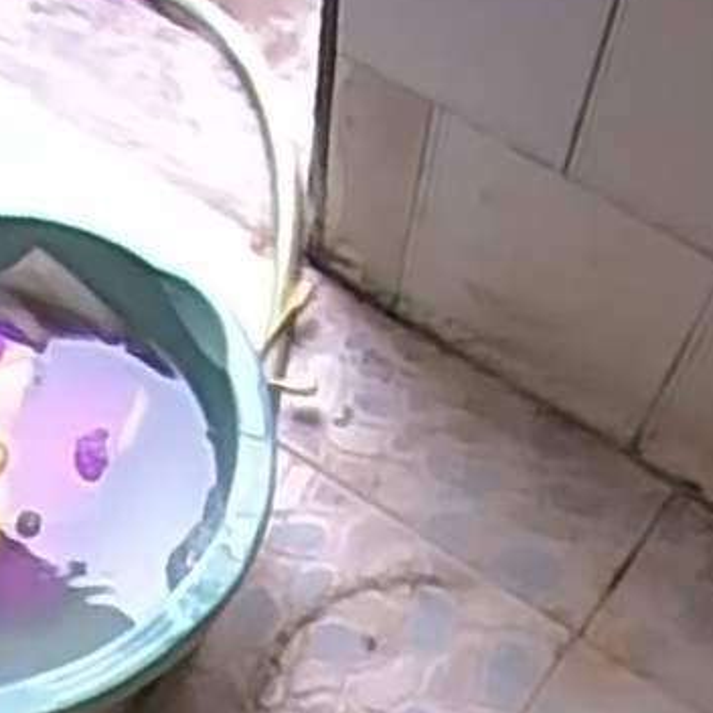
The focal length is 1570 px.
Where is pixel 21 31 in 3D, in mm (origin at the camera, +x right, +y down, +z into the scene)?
(-285, -276, 1329)

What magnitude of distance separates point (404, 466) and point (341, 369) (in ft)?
0.278

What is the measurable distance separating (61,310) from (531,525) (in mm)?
360

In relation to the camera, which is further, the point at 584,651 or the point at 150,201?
the point at 150,201

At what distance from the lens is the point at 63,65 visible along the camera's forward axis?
1.301 metres

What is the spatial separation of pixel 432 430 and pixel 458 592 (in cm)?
12.2

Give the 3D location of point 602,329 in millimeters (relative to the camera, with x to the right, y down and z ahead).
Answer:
(158, -17, 1047)

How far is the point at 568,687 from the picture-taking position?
1.043 meters

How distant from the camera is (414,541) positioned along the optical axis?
3.599ft

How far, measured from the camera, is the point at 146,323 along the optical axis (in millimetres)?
1037

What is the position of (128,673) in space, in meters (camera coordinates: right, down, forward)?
(-0.130, 0.182, 0.883)

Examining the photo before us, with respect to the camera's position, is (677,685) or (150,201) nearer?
(677,685)

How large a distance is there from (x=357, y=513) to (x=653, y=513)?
0.690 ft

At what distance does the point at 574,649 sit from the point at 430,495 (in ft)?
0.478

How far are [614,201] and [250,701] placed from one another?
0.394m

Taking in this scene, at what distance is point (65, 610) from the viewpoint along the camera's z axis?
0.955m

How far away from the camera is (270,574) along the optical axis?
107.7cm

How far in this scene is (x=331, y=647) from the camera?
105.4cm

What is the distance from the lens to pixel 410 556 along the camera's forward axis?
108.7 centimetres

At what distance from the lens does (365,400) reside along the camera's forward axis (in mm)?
1129
